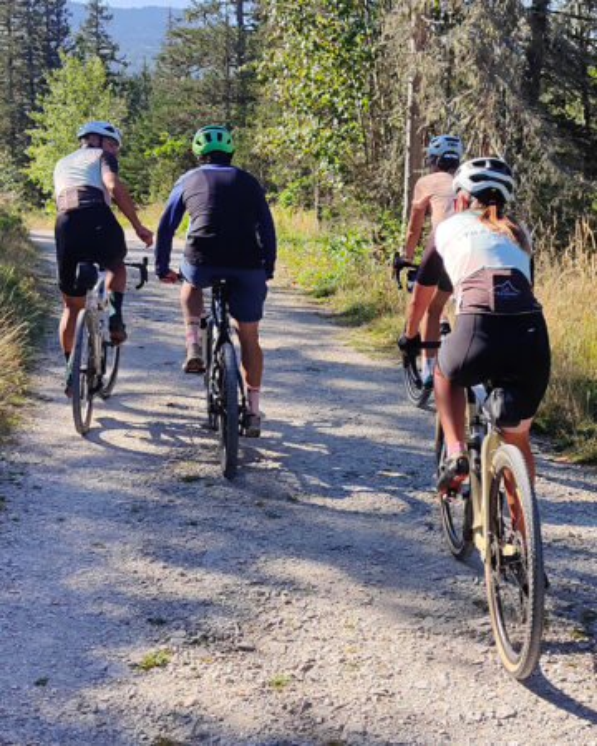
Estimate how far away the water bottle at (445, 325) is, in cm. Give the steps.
Endpoints: (441, 314), (441, 340)
True span: about 13.2 cm
Span in the image = 340 - 314 = 26 px
Focal length: about 770 px
Distance = focal length * true span / span in the image = 770 * 13.2 / 26 = 390.9 cm
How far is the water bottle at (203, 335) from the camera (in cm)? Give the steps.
Endpoints: (203, 313), (204, 363)
True span: about 39.3 cm
Span in the image = sqrt((204 - 203)^2 + (363 - 313)^2) = 50 px
Distance = focal length * true span / span in the image = 770 * 39.3 / 50 = 605.2 cm
